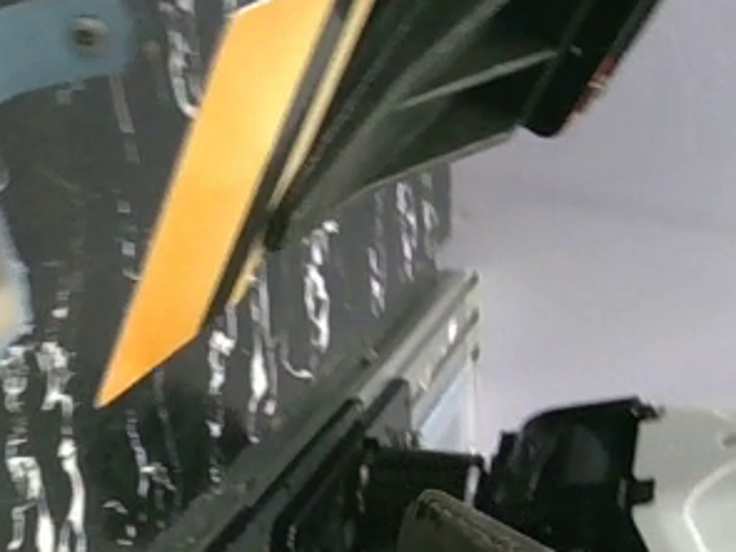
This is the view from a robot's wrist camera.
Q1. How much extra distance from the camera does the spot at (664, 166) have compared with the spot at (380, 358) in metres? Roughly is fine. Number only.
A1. 0.15

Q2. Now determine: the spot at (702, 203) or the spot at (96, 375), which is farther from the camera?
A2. spot at (702, 203)

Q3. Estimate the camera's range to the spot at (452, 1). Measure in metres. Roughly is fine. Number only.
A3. 0.23

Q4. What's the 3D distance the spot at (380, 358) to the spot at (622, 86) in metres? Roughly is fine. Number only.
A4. 0.26

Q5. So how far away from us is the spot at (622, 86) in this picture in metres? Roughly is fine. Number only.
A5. 0.76

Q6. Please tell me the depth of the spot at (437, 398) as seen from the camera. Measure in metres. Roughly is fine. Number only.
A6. 0.75

